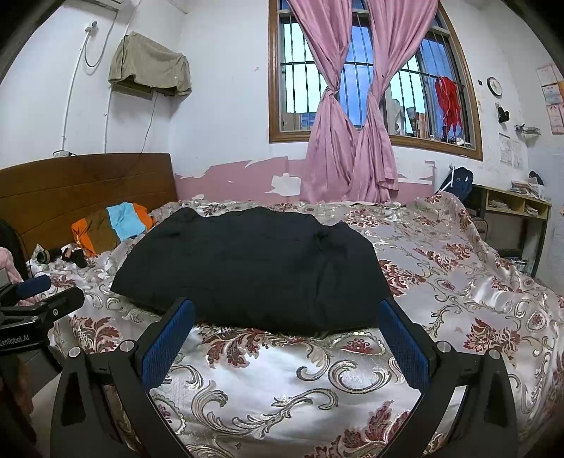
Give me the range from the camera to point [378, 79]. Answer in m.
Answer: Estimated at 1.16 m.
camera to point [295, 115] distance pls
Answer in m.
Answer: It's about 1.46 m away.
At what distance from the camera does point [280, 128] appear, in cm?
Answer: The depth is 147 cm.
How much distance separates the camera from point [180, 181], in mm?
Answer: It's about 1723 mm away.
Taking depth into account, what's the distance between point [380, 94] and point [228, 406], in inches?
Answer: It's about 71 in.
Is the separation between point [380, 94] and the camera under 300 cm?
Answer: yes
